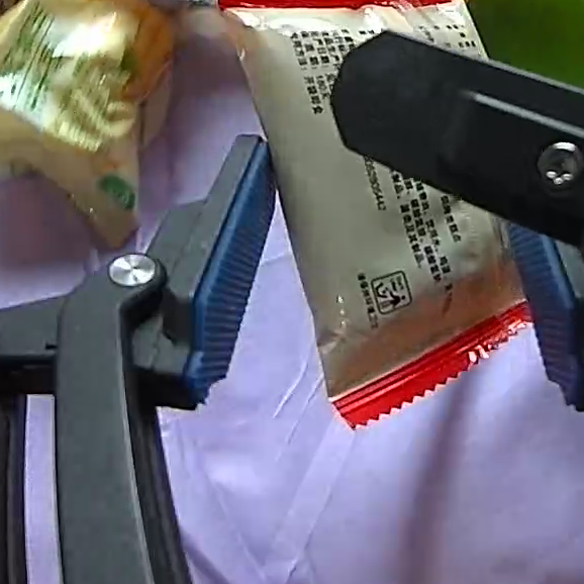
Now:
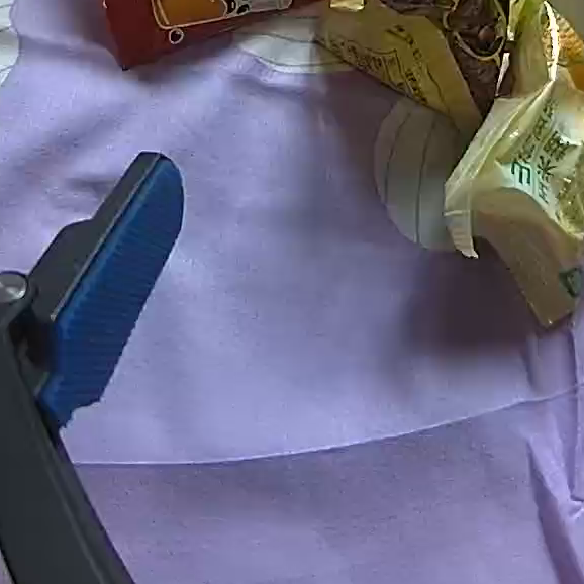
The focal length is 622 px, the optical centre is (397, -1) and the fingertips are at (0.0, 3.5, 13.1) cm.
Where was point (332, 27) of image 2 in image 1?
out of view
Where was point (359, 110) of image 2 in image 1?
out of view
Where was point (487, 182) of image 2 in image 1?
out of view
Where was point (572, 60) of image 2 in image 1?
out of view
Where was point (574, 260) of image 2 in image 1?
[100, 169]
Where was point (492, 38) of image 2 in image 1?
out of view
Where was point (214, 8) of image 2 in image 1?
out of view
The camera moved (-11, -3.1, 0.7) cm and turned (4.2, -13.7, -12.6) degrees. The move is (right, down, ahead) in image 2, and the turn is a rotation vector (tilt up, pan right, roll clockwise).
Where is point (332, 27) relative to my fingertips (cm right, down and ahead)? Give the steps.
In image 1: out of view, so can't triangulate
Depth ≈ 19.9 cm
Right of the camera = (x - centre x) * depth / focal length = (332 - 397) * 19.9 / 622 = -2.1 cm
Down from the camera = (y - centre y) * depth / focal length = (27 - (-1)) * 19.9 / 622 = 0.9 cm
From the fingertips = (right, down, depth) - fingertips = (-2.1, 0.9, 19.9) - (0.0, 3.5, 13.1) = (-2.1, -2.6, 6.8) cm
Would the fingertips close on that exact spot? no
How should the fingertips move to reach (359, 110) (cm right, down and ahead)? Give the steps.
In image 1: out of view, so can't triangulate
Depth ≈ 19.6 cm
Right of the camera = (x - centre x) * depth / focal length = (359 - 397) * 19.6 / 622 = -1.2 cm
Down from the camera = (y - centre y) * depth / focal length = (110 - (-1)) * 19.6 / 622 = 3.5 cm
From the fingertips = (right, down, depth) - fingertips = (-1.2, 3.5, 19.6) - (0.0, 3.5, 13.1) = (-1.2, 0.0, 6.5) cm
Would the fingertips close on that exact spot? no
